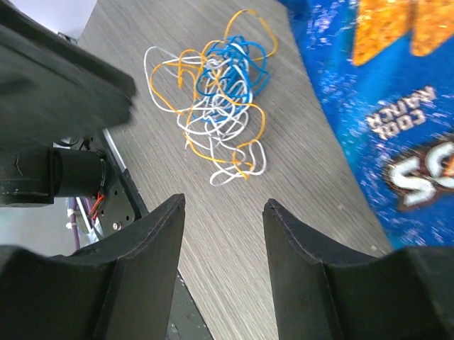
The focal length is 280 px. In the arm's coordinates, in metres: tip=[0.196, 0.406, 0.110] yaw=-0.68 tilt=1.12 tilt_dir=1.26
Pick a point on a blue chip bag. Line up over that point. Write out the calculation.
Blue chip bag: pixel (377, 57)
Spot straight below the gripper: (292, 204)
Error right in the picture ~ 0.071 m
Error up in the picture ~ 0.091 m
Picture right, in the arm's axes = (cos(yaw), sin(yaw)) = (cos(-0.68), sin(-0.68)) = (0.778, -0.629)
Picture up, in the arm's axes = (-sin(yaw), cos(yaw)) = (0.629, 0.778)
Move = error right * picture right + error up * picture up = 0.071 * (0.778, -0.629) + 0.091 * (0.629, 0.778) = (0.112, 0.026) m
New position = tip + move = (0.196, 0.406) + (0.112, 0.026) = (0.308, 0.432) m
Length of the move = sqrt(0.112**2 + 0.026**2) = 0.115 m
Lined up before the move (within 0.02 m)? 0.115 >= 0.02, so no
